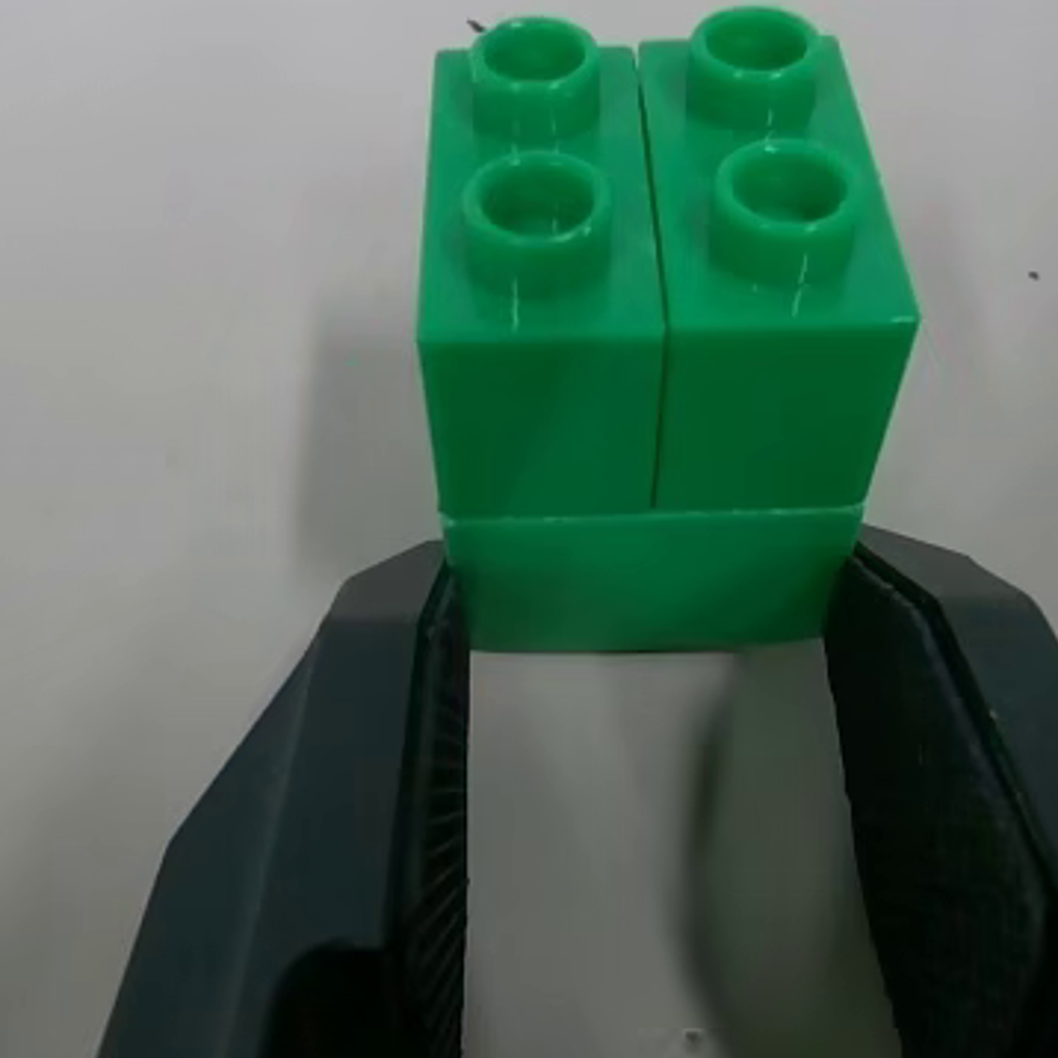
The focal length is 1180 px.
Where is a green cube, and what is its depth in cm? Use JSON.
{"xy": [666, 320], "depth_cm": 7.6}
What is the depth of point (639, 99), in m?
0.09
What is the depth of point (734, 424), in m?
0.08
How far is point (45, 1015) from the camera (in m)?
0.09
